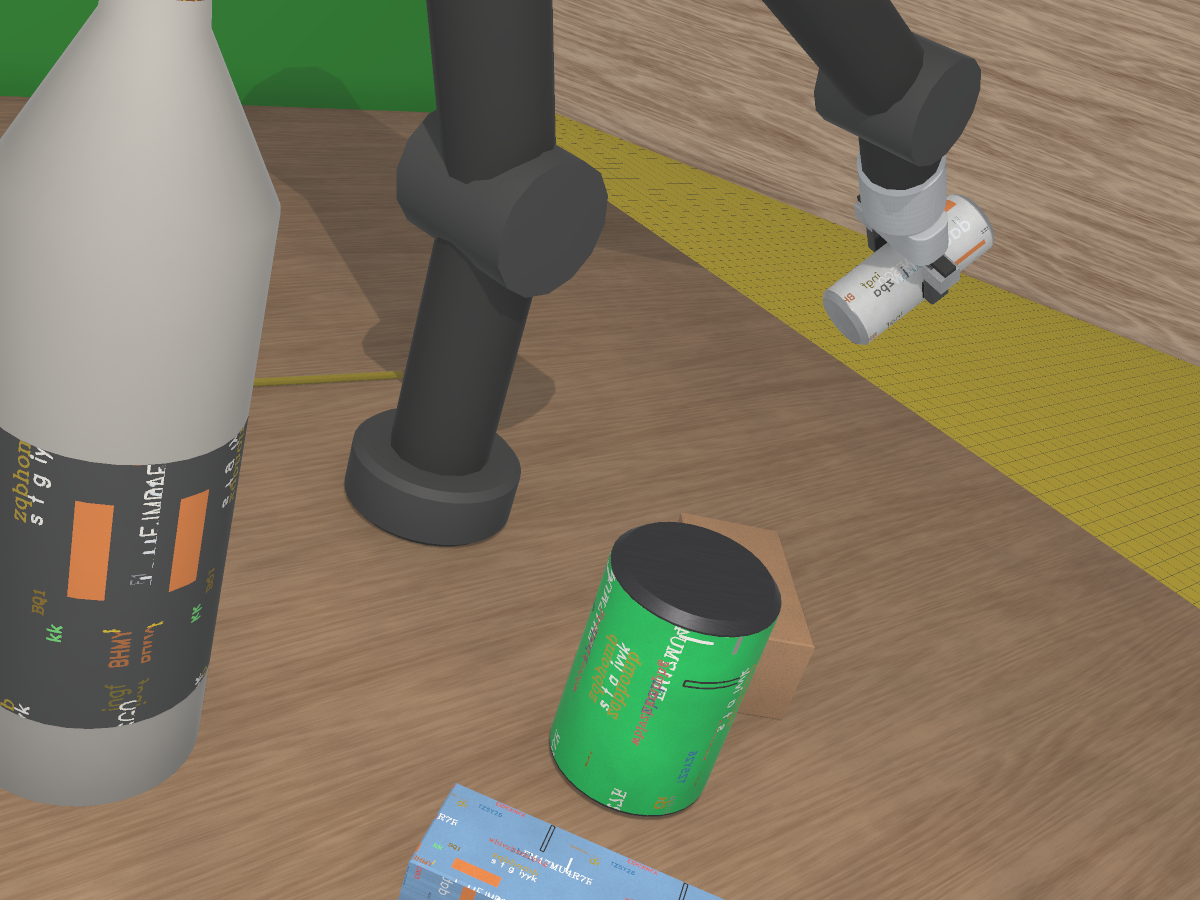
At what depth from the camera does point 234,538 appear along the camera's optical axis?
0.647m

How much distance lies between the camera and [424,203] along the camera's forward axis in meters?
0.622

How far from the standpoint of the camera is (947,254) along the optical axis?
3.250ft

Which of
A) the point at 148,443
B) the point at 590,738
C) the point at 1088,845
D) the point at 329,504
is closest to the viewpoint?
the point at 148,443

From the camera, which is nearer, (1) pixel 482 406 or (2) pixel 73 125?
(2) pixel 73 125

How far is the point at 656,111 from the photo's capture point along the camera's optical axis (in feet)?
11.978

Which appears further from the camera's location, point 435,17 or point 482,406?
point 482,406

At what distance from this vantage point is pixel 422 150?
2.026 feet

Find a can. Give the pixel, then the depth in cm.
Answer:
(899,278), 98.7 cm

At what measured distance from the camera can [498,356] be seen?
655 mm

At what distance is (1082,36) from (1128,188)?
397 mm

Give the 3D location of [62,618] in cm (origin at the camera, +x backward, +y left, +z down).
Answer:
(-43.9, 18.3, 5.7)

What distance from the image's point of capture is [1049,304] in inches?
136.11

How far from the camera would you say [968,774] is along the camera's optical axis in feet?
2.118

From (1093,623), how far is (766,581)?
36.2 centimetres

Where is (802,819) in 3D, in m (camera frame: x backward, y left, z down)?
(-0.586, -0.092, 0.167)

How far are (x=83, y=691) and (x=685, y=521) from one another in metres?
0.325
